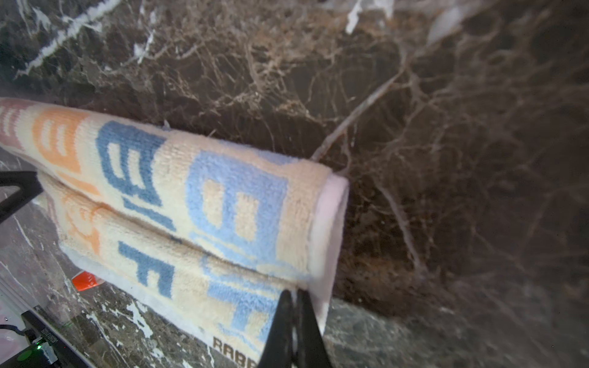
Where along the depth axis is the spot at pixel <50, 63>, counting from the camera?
Looks like 0.146 metres.
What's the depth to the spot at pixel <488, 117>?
It's roughly 0.060 metres from the lens.
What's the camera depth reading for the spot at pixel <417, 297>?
The camera is 0.083 metres from the spot at pixel <417, 297>.
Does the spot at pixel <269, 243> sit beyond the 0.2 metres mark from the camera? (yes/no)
No.
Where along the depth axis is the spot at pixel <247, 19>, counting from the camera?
Maybe 0.081 metres.
